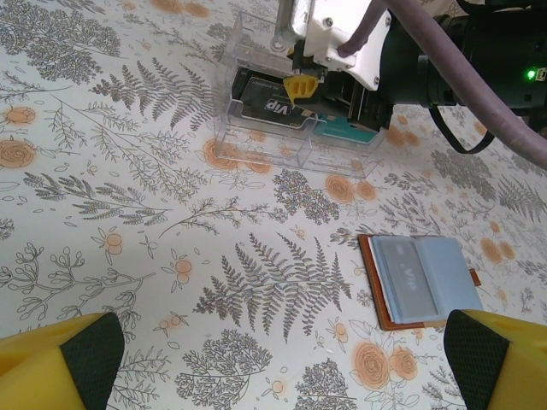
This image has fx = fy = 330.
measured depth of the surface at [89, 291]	23.7 cm.
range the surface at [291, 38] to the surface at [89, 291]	21.9 cm.
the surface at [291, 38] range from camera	19.8 cm.
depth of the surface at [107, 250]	25.5 cm.
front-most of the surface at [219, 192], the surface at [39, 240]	The surface at [39, 240].
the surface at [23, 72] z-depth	29.5 cm.
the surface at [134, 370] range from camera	22.6 cm.
